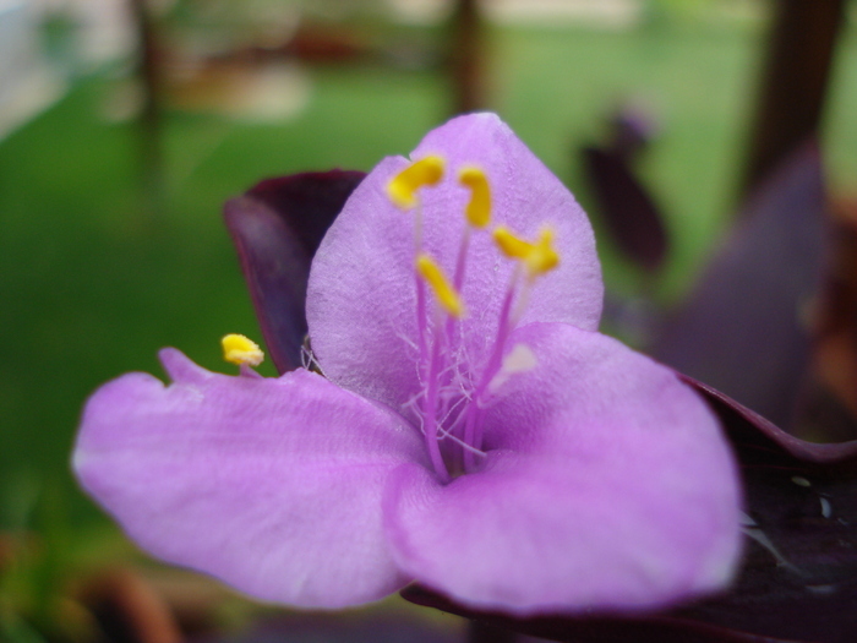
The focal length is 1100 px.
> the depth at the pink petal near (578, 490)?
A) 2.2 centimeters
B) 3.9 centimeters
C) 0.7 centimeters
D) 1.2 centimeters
B
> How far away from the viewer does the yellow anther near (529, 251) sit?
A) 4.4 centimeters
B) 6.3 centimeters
A
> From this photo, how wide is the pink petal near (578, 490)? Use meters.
0.012 meters.
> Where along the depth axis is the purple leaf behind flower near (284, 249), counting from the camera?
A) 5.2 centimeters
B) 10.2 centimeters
A
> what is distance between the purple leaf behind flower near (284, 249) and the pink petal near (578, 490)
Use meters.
0.020 meters.
